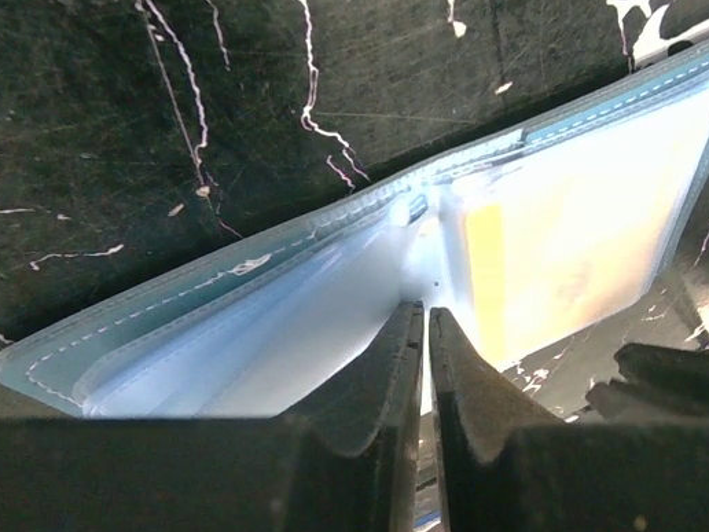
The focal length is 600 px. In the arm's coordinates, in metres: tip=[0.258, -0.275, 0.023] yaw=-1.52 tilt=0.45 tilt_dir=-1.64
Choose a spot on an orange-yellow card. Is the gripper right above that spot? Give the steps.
Orange-yellow card: at (568, 220)
Spot straight below the gripper: (415, 303)
Offset right in the picture ≈ 0.041 m
Offset up in the picture ≈ 0.015 m
Picture right, in the arm's axes = (cos(yaw), sin(yaw)) = (cos(-1.52), sin(-1.52)) = (0.051, -0.999)
Picture up, in the arm's axes = (-sin(yaw), cos(yaw)) = (0.999, 0.051)
Move = offset right × picture right + offset up × picture up = 0.041 × (0.051, -0.999) + 0.015 × (0.999, 0.051) = (0.017, -0.040) m
Goal = tip + move = (0.258, -0.275) + (0.017, -0.040) = (0.275, -0.315) m
Distance to move = √(0.017² + (-0.040)²) = 0.043 m
Lined up (within 0.02 m)? 0.043 ≥ 0.02, so no
